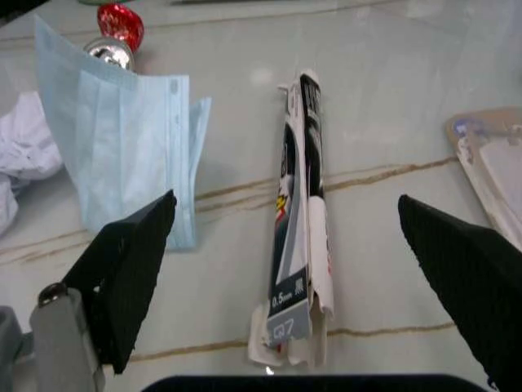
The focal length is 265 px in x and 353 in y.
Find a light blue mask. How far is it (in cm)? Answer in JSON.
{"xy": [115, 138], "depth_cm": 16.8}
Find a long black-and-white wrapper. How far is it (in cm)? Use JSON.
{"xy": [302, 203], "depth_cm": 14.6}
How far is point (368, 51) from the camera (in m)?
0.308
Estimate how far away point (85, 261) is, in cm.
7.5
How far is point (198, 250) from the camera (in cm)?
17.0
